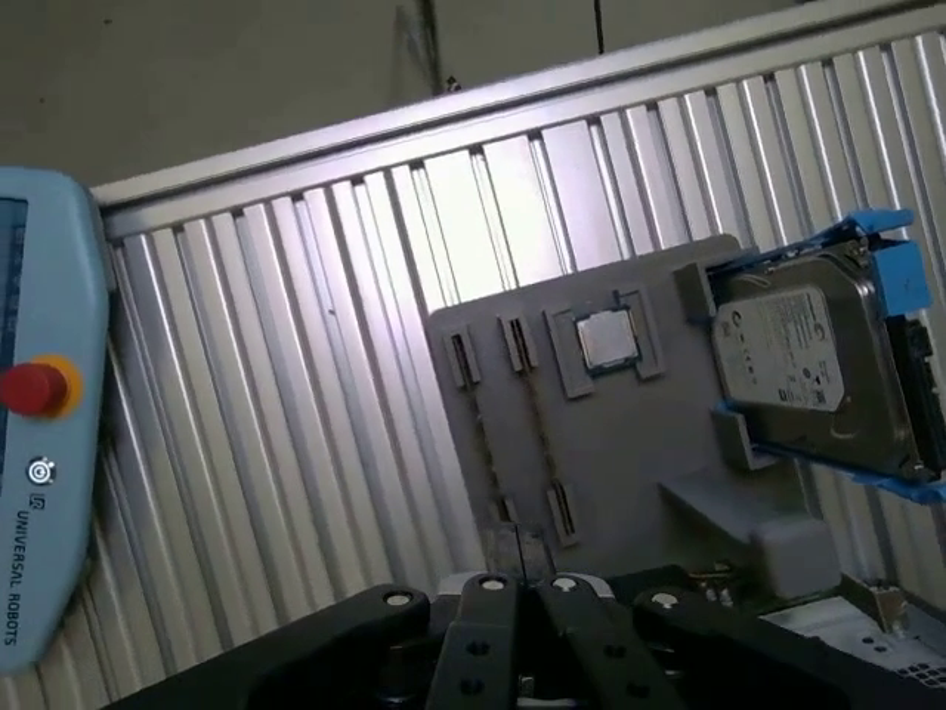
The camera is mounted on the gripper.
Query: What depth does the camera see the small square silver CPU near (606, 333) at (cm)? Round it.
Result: Roughly 36 centimetres
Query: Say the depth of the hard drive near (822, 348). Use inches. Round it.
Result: Roughly 10 inches
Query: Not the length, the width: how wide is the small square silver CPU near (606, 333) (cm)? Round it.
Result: Roughly 3 centimetres
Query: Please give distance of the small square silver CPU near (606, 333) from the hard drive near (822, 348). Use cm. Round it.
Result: Roughly 12 centimetres
